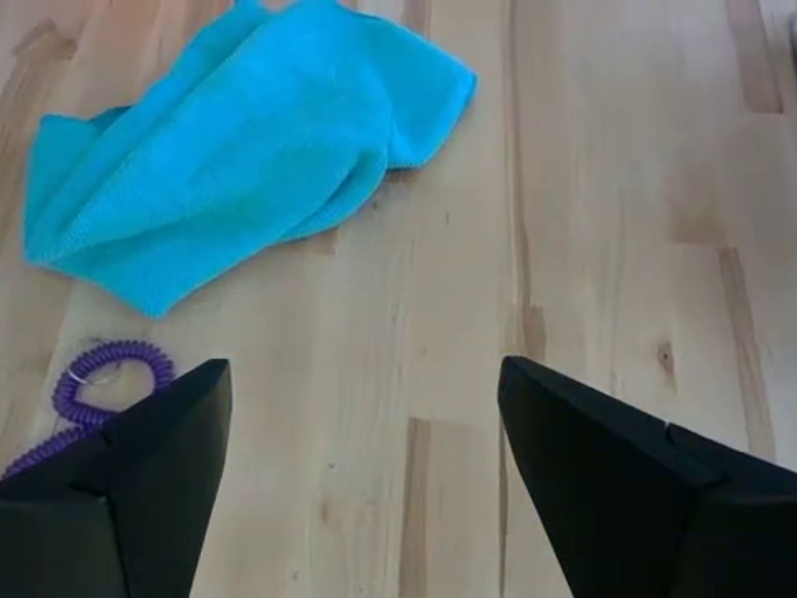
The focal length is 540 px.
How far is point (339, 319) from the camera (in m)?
0.28
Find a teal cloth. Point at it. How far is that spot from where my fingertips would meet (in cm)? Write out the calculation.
Where the fingertips would meet: pixel (379, 387), depth ≈ 10.9 cm
Teal cloth: pixel (308, 98), depth ≈ 27.2 cm
Ahead = object depth - fingertip depth = 27.2 - 10.9 = 16.3 cm
Right of the fingertips ≈ -2.0 cm
Down from the fingertips ≈ -11.7 cm
Straight-line distance = √(ahead² + right² + down²) = √(16.3² + (-2.0)² + (-11.7)²) = 20.2 cm
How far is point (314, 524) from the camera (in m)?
0.24
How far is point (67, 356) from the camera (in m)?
0.27
